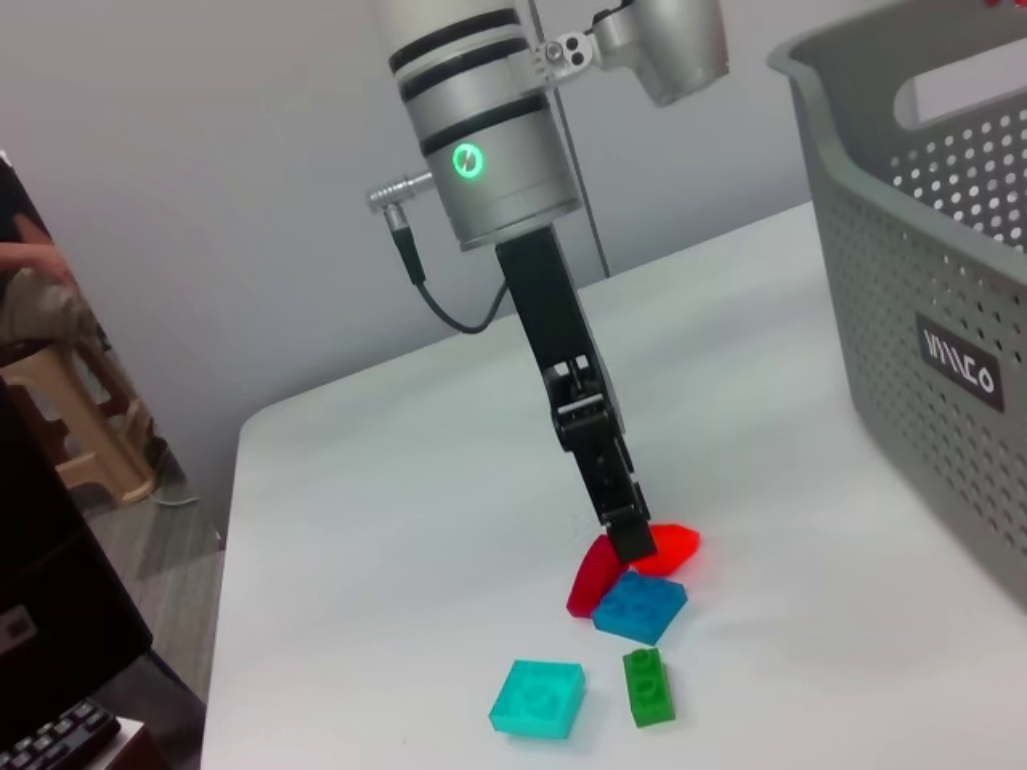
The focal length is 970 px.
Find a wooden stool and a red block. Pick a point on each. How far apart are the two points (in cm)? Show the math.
Wooden stool: pixel (40, 368), depth ≈ 193.3 cm
Red block: pixel (676, 541), depth ≈ 45.6 cm
Gap across the image ≈ 102.9 cm
Depth gap = 193.3 − 45.6 = 147.7 cm
Straight-line distance = √(gap across the image² + depth gap²) = √(102.9² + 147.7²) = 180.0 cm
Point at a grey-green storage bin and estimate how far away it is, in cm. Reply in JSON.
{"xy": [921, 207], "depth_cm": 34.6}
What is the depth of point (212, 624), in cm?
160.5
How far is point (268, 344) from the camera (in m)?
0.777
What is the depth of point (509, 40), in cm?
34.9
